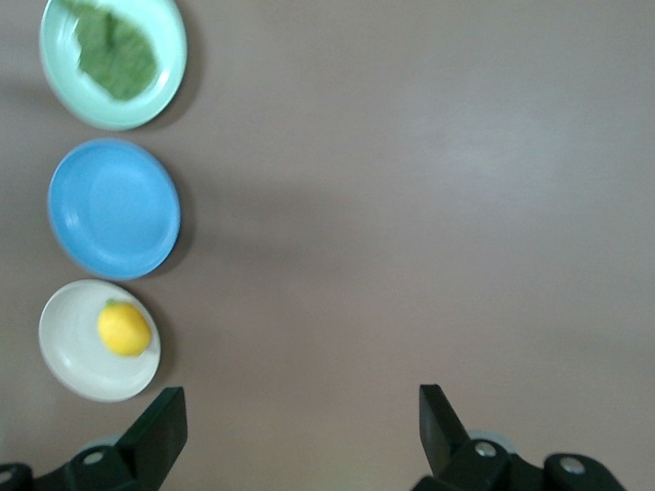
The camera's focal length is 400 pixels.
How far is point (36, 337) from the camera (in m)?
0.654
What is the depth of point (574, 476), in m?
0.091
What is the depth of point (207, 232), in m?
0.578
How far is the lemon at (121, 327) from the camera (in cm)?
57.9
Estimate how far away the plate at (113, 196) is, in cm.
57.8
